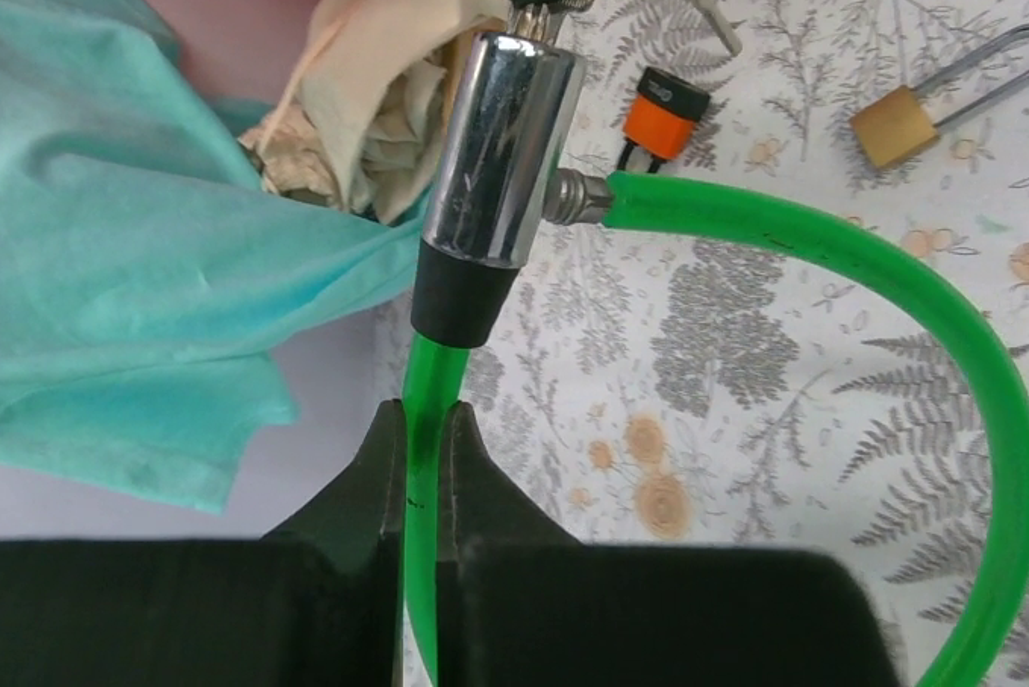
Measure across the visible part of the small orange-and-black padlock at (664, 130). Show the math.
Real span ≈ 4.1 cm
Edge pixels: (628, 112), (687, 142)
Apparent span = √((687 - 628)² + (142 - 112)²) = 66 px
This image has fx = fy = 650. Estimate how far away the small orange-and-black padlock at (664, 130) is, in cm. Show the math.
Depth = focal length × real span / apparent span = 650 × 4.1 / 66 = 40.4 cm
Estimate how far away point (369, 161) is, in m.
0.559
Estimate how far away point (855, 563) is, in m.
0.308
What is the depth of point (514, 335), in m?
0.519
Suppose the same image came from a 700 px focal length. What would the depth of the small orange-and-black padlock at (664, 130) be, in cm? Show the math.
Depth = focal length × real span / apparent span = 700 × 4.1 / 66 = 43.5 cm
